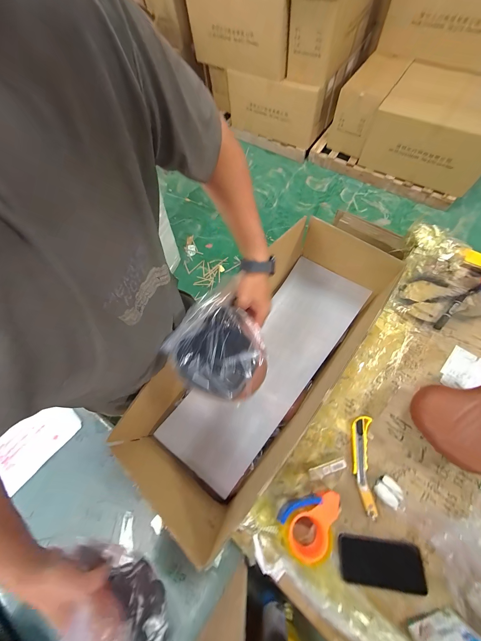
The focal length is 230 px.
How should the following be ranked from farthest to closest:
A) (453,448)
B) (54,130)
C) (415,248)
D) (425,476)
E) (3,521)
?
(415,248), (425,476), (453,448), (3,521), (54,130)

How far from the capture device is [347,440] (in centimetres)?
60.1

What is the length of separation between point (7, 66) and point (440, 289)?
3.137ft

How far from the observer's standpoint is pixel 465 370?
2.060 feet

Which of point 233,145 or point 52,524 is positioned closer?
point 233,145

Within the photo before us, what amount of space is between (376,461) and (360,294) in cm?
47.0

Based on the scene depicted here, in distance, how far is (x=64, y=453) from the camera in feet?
2.451

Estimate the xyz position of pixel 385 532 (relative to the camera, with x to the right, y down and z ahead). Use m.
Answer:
(0.324, 0.475, 0.526)

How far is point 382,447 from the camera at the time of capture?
590 millimetres

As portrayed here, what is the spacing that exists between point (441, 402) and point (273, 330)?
0.479 m

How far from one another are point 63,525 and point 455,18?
117.89 inches

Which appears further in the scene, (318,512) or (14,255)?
(318,512)

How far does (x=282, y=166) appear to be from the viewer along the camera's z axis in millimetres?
1982

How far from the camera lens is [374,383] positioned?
646 millimetres

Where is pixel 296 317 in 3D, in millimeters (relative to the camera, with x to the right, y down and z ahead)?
(195, -10, 824)

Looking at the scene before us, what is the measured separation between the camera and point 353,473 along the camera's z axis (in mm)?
569

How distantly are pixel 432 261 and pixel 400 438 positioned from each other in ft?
1.802

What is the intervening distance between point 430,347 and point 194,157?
75.8cm

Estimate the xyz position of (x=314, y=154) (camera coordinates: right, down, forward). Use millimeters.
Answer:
(616, -1385, 1956)

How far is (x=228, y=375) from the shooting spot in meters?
0.413

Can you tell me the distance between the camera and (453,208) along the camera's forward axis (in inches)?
69.45

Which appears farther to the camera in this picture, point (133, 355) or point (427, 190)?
point (427, 190)

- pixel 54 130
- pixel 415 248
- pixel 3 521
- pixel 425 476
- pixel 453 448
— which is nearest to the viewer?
pixel 54 130
